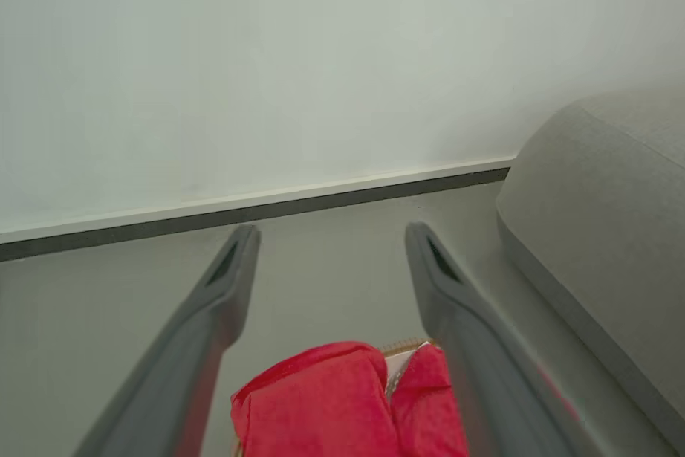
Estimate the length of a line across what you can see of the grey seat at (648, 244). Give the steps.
Physical size ~ 43.8 cm
Edge pixels: (648, 91), (648, 416)
Size in pixels = 416 - 91 = 325 px
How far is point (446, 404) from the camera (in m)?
0.363
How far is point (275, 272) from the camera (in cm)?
65.5
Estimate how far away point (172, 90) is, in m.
0.545
